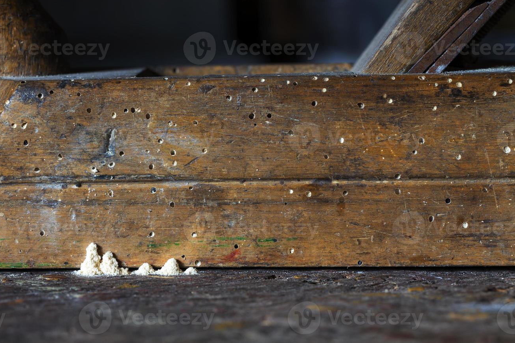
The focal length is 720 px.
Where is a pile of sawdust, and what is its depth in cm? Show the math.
Pixel: (114, 269)
Edges: (82, 262), (198, 272)
Apparent size = √((198 − 82)² + (272 − 262)²) = 116 px
Physical size ≈ 3.9 cm
Depth = focal length × physical size / apparent size = 720 × 3.9 / 116 = 24.2 cm
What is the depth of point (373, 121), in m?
0.240
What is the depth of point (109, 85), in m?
0.244
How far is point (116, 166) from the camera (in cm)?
24.3
